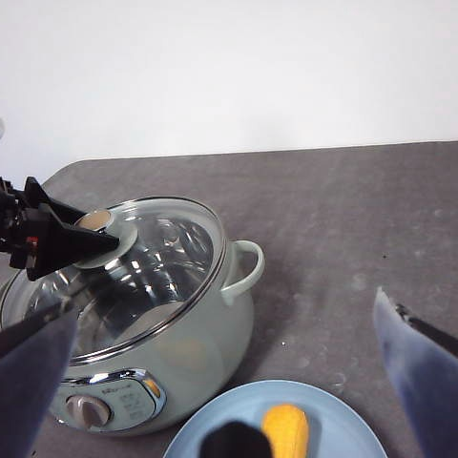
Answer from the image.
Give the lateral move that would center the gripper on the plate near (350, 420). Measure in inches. From here, 4.2 in right.
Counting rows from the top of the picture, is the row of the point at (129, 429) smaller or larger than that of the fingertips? The row number is larger for the point at (129, 429).
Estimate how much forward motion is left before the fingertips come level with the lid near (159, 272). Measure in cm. Something like 36.5 cm.
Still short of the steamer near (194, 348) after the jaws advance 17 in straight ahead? No.
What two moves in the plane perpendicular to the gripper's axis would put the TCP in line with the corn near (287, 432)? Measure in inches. Move the gripper 1.9 in right and 8.6 in down.
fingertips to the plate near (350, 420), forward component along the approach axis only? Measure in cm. 17.7 cm in the pointing direction.
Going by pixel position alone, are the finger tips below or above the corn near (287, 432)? The finger tips appear above the corn near (287, 432) in the photo.
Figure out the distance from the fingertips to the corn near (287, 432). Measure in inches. Distance is 10.8 in.
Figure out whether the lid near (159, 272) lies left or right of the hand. Left, as far as I can tell.
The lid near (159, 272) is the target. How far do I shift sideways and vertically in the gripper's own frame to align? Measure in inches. To line the gripper up with the lid near (159, 272) in its own frame, it should move 3.4 in left and 6.9 in down.
